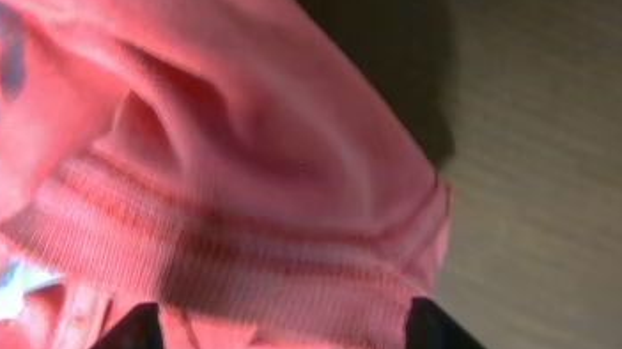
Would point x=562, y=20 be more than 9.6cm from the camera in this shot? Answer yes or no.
Yes.
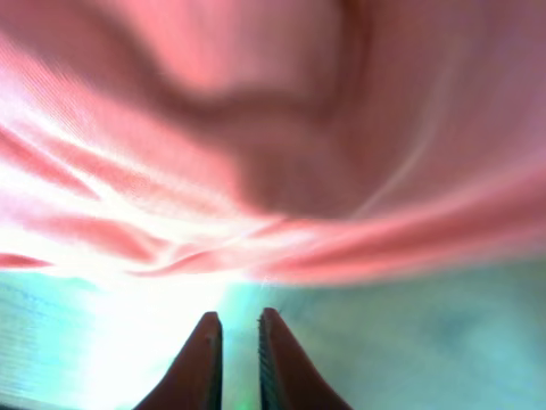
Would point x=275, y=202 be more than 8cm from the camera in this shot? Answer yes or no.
Yes.
